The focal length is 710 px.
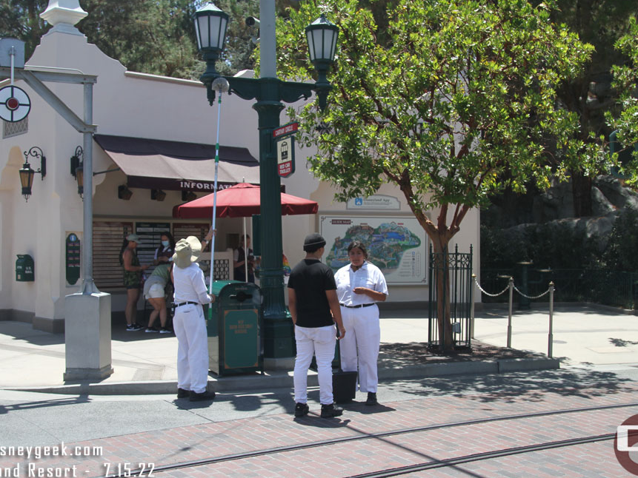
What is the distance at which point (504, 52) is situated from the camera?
1061cm

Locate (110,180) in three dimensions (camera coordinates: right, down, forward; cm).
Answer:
(-425, -118, 1443)

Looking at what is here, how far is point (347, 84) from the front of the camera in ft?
35.0

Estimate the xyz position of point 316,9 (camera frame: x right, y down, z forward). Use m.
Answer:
(-0.05, -3.55, 11.04)

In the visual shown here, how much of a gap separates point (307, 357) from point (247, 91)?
4.09m

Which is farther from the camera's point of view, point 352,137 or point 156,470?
point 352,137

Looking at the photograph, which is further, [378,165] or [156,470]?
[378,165]

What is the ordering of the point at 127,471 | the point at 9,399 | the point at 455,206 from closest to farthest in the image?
the point at 127,471 → the point at 9,399 → the point at 455,206

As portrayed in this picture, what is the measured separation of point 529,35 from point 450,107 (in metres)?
1.74

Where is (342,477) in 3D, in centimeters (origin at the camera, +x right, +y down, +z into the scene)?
(18, 184, 547)

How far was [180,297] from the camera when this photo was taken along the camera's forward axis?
316 inches

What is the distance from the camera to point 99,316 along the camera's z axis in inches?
342

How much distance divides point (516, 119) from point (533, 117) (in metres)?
6.56

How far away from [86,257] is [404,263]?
8.97m

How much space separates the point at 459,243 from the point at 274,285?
316 inches

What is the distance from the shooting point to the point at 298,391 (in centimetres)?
734

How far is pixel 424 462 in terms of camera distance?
19.4 feet

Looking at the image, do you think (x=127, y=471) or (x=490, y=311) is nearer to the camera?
(x=127, y=471)

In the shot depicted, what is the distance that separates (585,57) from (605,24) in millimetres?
8723

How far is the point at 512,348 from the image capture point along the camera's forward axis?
11.8 meters

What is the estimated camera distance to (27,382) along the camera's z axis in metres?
8.75

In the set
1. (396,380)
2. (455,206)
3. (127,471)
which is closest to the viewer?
(127,471)

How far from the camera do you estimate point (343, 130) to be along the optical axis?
10.7m
